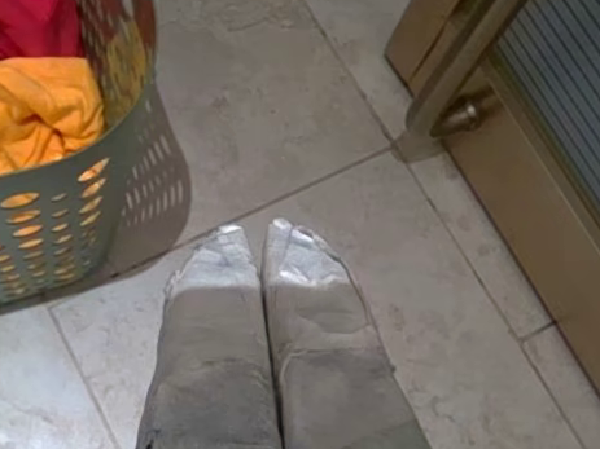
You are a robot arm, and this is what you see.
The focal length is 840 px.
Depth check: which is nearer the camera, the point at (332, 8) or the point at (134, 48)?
point at (134, 48)

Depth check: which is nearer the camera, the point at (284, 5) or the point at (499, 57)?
point at (499, 57)

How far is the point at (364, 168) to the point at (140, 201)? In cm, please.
19

